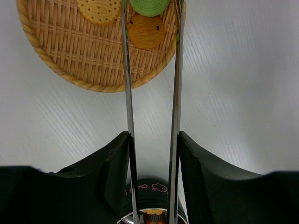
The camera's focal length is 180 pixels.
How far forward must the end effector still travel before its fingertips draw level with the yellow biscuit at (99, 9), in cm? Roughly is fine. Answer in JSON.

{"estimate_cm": 13}

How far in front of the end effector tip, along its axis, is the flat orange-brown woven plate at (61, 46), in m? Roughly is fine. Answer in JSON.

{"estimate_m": 0.11}

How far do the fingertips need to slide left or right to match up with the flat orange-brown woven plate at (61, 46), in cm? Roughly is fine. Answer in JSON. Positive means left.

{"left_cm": 11}

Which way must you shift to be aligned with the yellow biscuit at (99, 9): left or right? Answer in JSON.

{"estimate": "left"}

